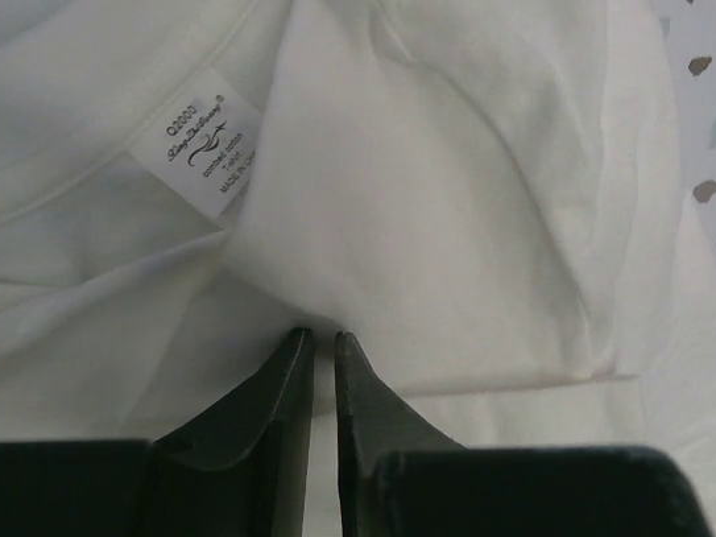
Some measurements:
The distance from the camera to the surface at (417, 190) comes out to 15 cm.
The surface at (25, 221) and the surface at (81, 358) are 4 cm apart.
Of the surface at (572, 310) and the surface at (129, 139), the one sitting further away is the surface at (572, 310).
Seen from the camera, the surface at (339, 347) lies at a depth of 13 cm.
Looking through the camera, the surface at (81, 358) is about 13 cm away.
The camera sees the surface at (313, 319) at a depth of 15 cm.
